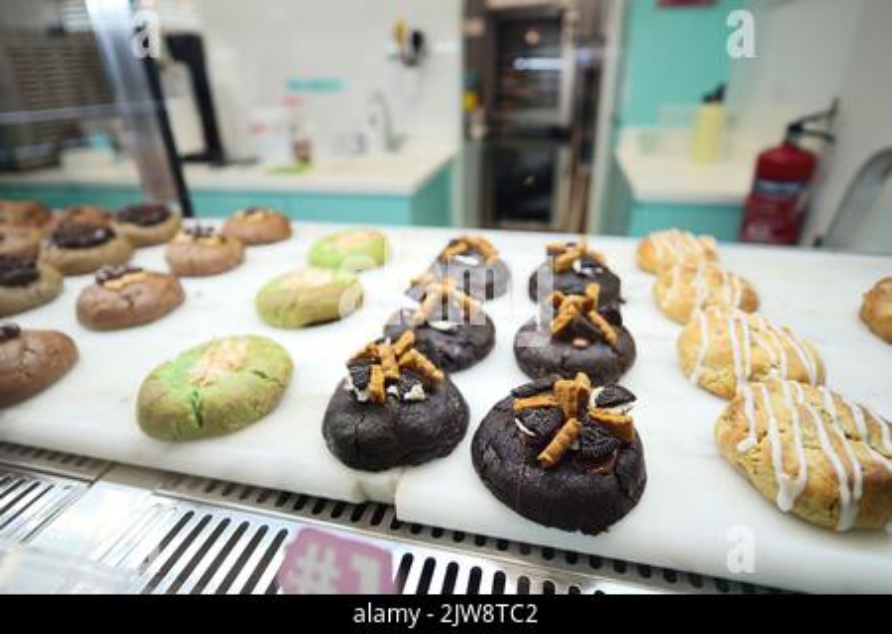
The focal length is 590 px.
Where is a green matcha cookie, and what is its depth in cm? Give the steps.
Location: (215, 389)
Edge pixels: (137, 417), (290, 359)
Apparent size = sqrt((290 - 137)^2 + (417 - 359)^2) = 164 px
Actual size ≈ 9.7 cm
Distance = focal length * actual size / apparent size = 590 * 9.7 / 164 = 34.9 cm
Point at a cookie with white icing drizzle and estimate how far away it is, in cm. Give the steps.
Location: (744, 351)
Edge pixels: (678, 343), (823, 363)
Apparent size = sqrt((823 - 678)^2 + (363 - 343)^2) = 146 px
Actual size ≈ 9.1 cm
Distance = focal length * actual size / apparent size = 590 * 9.1 / 146 = 36.8 cm
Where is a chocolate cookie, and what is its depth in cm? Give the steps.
Location: (563, 454)
Edge pixels: (478, 430), (645, 478)
Apparent size = sqrt((645 - 478)^2 + (478 - 430)^2) = 174 px
Actual size ≈ 8.3 cm
Distance = focal length * actual size / apparent size = 590 * 8.3 / 174 = 28.1 cm
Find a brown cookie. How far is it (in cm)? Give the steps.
Location: (127, 298)
Edge pixels: (78, 308), (181, 288)
Apparent size = sqrt((181 - 78)^2 + (308 - 288)^2) = 105 px
Actual size ≈ 8.1 cm
Distance = focal length * actual size / apparent size = 590 * 8.1 / 105 = 45.5 cm
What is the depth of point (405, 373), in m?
0.330
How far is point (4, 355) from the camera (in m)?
0.376
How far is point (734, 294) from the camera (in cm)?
43.9
